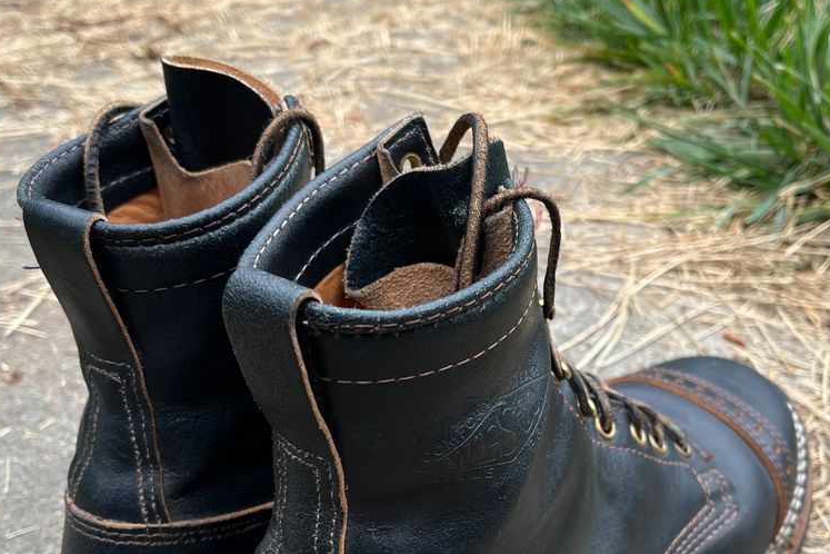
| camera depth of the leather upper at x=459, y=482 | 38.2 cm |
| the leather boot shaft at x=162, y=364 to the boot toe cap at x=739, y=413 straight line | 26.8 cm |
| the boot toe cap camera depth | 55.5 cm |
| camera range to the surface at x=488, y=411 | 37.6 cm |
